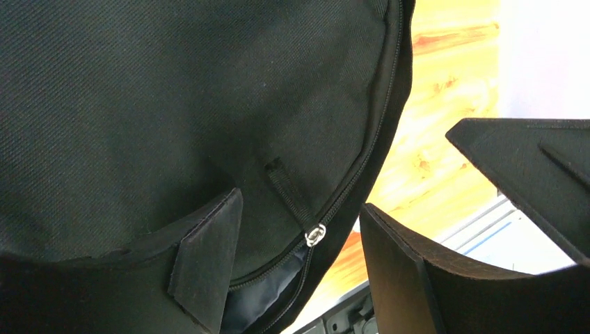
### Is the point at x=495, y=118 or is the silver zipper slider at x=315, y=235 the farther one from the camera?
the silver zipper slider at x=315, y=235

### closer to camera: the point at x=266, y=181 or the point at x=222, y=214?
the point at x=222, y=214

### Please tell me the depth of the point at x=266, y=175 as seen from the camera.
15.2 centimeters

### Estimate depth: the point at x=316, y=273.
18.0 centimeters

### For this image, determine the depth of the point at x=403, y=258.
8.3 centimeters

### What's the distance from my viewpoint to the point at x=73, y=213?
11.8 centimeters

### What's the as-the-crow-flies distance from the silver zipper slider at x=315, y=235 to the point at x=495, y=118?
10.6 centimeters

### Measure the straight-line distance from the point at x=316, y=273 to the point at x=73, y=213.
12.6 centimeters

